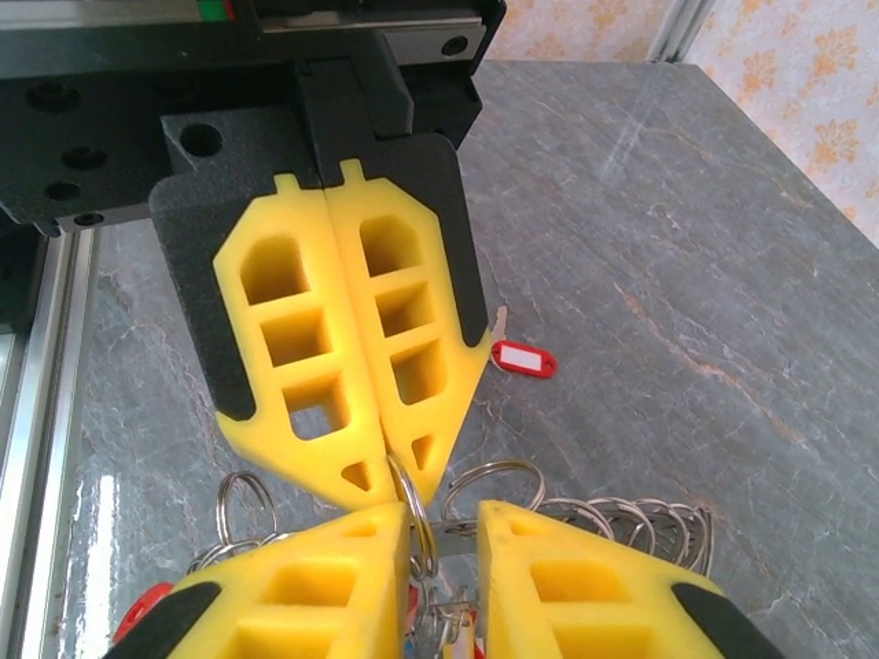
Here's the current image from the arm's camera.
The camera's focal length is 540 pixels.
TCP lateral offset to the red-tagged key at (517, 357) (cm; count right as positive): +5.0
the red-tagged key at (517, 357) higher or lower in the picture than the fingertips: higher
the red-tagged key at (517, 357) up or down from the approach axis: down
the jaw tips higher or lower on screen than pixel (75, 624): higher
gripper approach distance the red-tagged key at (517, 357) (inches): 10.3
